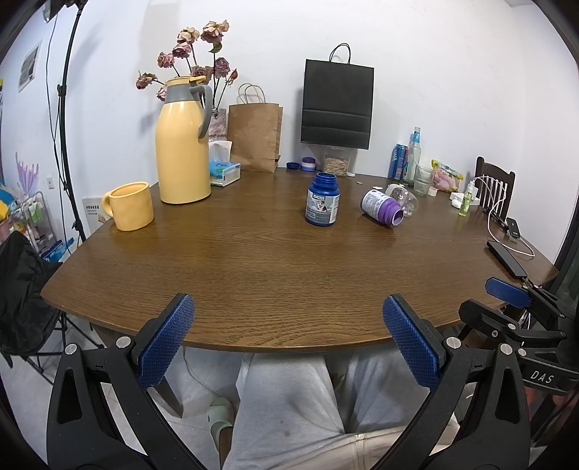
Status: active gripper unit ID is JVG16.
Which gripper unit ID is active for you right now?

JVG16

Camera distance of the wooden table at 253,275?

30.1 cm

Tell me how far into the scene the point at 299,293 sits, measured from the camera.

27.8 cm

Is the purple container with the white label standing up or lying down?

It is lying on its side.

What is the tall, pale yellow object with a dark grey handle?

A thermos jug

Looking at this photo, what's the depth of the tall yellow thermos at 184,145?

43.1 cm

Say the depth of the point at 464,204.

58.7 cm

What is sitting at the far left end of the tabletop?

A yellow mug

